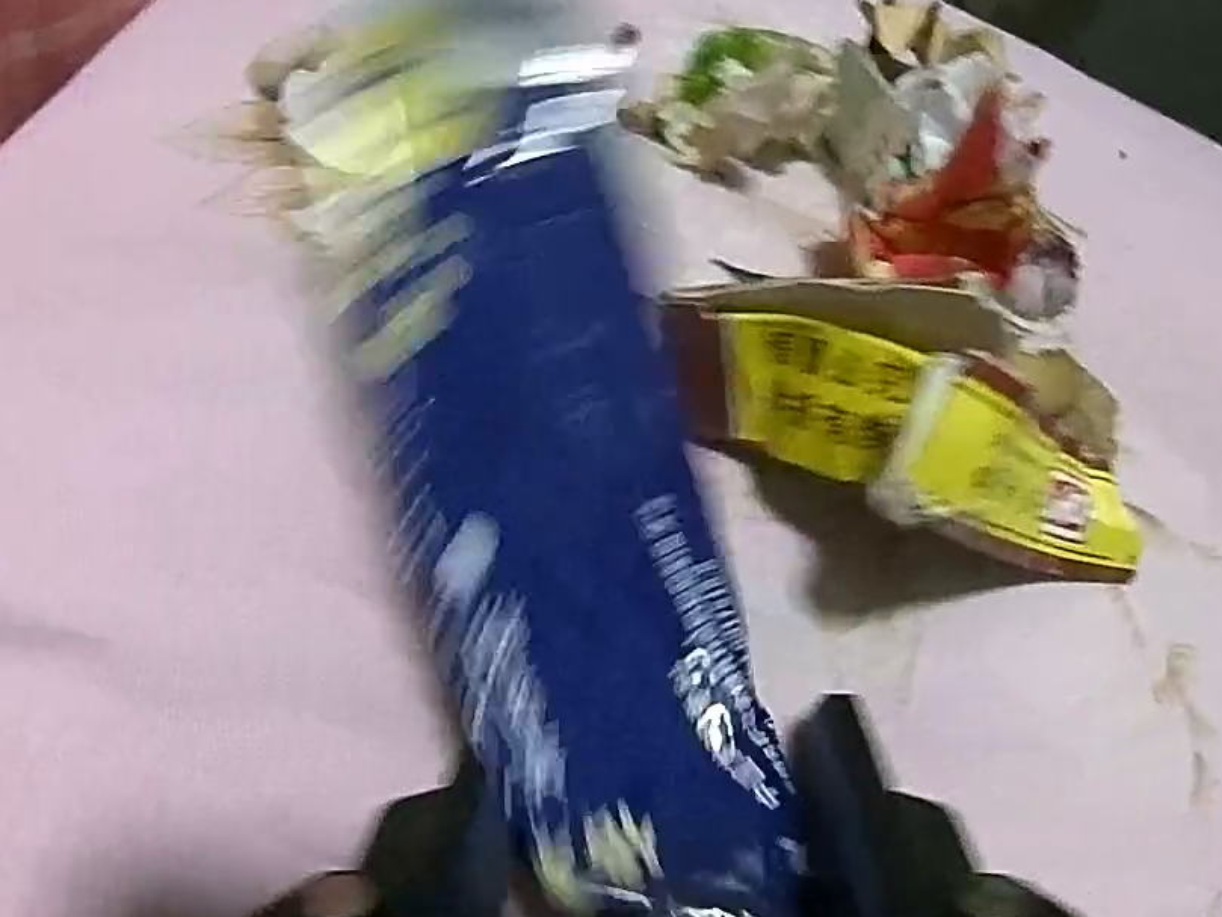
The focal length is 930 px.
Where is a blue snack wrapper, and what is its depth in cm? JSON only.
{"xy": [556, 555], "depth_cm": 11.0}
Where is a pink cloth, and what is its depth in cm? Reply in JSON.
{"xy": [94, 665], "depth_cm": 10.9}
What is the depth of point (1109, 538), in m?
0.140
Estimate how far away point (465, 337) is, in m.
0.122
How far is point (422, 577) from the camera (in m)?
0.117
